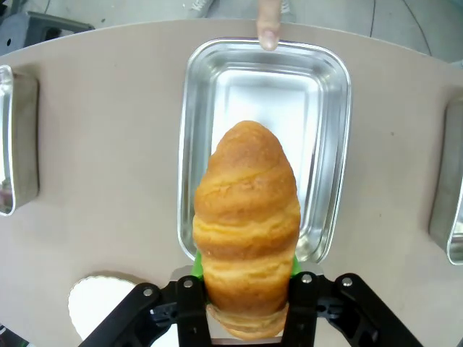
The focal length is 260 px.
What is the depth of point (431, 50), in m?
0.931
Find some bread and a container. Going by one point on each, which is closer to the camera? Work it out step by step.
Bread: at (246, 217), depth ~ 9.8 cm
Container: at (333, 65), depth ~ 17.8 cm
Depths: 9.8 < 17.8
Closer to the camera: bread
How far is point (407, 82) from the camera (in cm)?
21.6
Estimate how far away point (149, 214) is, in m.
0.274
